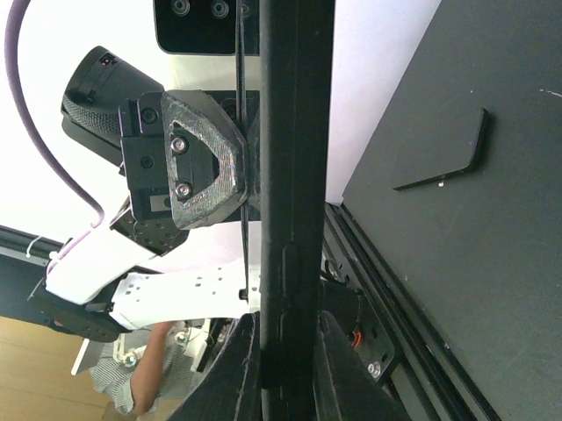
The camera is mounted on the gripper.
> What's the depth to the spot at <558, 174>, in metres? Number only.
0.258
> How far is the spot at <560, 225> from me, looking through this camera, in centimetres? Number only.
24.4
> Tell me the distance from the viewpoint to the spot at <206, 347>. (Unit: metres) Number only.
1.330
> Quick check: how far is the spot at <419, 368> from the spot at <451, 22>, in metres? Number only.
0.462
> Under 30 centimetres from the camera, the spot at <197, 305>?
no
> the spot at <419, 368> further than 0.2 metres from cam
yes
